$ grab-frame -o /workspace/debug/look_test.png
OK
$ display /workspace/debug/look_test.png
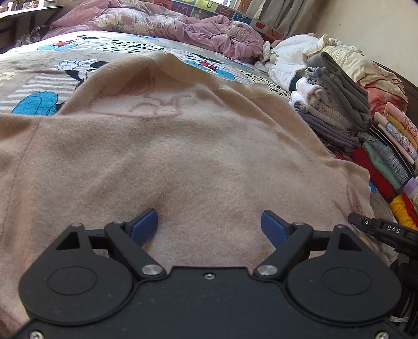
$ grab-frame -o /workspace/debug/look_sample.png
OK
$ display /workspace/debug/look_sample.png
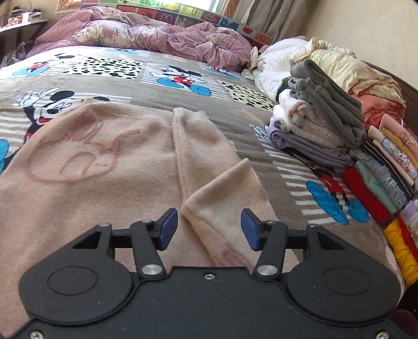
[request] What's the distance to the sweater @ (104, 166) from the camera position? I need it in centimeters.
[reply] about 21.2 centimetres
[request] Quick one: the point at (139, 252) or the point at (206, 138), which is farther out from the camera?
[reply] the point at (206, 138)
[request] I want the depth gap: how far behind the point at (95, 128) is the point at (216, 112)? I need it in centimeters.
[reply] about 22.3 centimetres
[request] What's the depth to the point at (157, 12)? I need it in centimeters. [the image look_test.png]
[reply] about 108.4 centimetres
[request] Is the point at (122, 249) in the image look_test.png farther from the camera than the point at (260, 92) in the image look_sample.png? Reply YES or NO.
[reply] NO
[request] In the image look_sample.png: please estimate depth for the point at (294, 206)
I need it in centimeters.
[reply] about 30.3 centimetres
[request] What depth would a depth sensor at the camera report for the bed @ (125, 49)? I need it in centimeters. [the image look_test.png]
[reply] about 55.0 centimetres
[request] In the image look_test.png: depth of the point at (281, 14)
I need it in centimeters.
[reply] about 129.2 centimetres
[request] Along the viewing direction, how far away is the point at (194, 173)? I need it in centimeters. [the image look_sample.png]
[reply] about 25.5 centimetres
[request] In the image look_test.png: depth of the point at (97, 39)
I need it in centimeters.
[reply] about 61.2 centimetres
